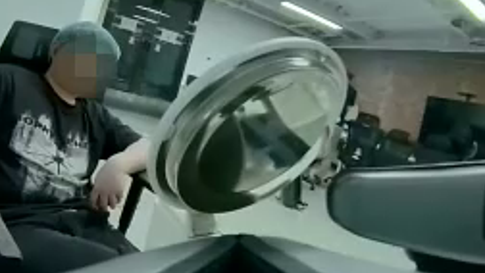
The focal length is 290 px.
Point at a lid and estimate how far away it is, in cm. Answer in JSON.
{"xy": [249, 120], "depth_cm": 14.2}
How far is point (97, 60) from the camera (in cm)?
91.1
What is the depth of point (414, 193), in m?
0.09
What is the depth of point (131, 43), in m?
4.66
